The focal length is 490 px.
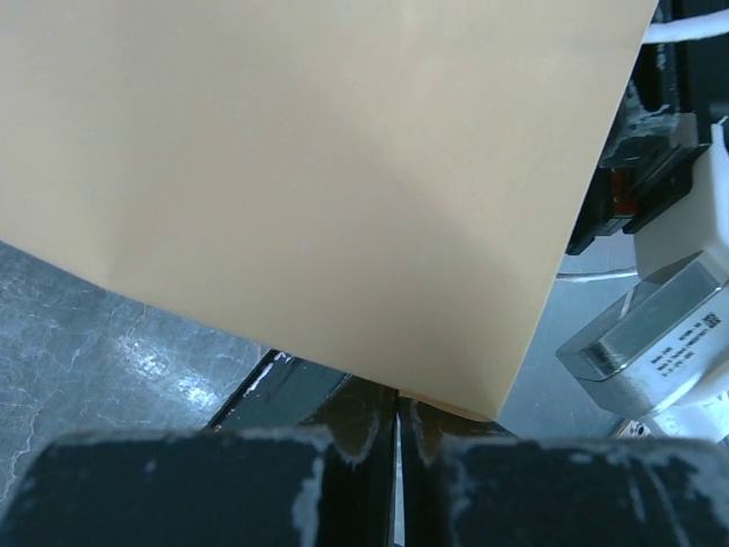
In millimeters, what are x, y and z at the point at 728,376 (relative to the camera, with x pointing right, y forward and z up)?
(87, 110, -25)

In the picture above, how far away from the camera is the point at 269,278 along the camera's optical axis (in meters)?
0.097

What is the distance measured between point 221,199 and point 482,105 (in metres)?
0.052

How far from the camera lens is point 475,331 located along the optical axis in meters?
0.092

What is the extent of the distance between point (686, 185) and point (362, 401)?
4.06 inches

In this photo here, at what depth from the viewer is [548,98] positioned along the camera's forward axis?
0.087 meters

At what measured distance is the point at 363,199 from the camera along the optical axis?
9.1 centimetres

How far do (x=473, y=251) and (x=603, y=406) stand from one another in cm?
7.7

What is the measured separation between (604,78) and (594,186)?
0.084m

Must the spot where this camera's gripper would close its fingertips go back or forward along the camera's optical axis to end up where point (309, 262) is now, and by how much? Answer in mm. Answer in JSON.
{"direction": "back", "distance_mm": 54}

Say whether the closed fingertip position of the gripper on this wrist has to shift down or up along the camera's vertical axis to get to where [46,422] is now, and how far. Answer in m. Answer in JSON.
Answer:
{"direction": "down", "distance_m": 0.069}

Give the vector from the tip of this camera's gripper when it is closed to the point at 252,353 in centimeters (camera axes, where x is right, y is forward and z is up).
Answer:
(-9.0, 21.1, -3.8)

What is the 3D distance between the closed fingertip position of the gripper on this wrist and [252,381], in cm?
24.0

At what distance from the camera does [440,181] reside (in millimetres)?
90

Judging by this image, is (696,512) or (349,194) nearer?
(696,512)

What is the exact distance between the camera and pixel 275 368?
1.212ft

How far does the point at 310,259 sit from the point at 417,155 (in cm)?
2.8

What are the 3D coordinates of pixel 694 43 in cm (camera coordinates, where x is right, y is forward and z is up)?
(8.0, 11.3, 5.6)

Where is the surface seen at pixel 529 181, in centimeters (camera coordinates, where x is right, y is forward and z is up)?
(3.1, 8.9, 1.7)

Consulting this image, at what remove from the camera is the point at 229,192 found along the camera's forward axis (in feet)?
0.313

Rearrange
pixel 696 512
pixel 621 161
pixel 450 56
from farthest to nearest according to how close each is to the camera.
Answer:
1. pixel 621 161
2. pixel 450 56
3. pixel 696 512

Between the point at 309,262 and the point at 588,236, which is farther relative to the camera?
the point at 588,236

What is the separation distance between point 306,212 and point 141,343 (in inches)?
10.59

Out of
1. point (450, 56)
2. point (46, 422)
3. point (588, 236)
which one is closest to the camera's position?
point (450, 56)

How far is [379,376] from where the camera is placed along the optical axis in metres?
0.096

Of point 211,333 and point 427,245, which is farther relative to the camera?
point 211,333

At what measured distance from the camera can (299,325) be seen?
98 mm
